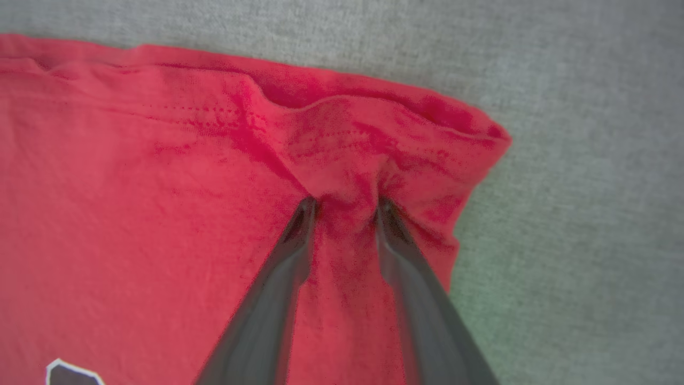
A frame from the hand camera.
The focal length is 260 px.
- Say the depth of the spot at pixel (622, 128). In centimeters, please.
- 7.4 centimeters
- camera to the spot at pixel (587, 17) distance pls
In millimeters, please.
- 71 millimeters
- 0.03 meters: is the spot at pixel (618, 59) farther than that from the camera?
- Yep
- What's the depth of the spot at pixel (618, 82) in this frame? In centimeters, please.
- 7.2 centimeters
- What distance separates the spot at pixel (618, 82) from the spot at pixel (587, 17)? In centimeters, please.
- 2.1 centimeters
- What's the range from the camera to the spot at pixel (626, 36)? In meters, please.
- 0.069 meters
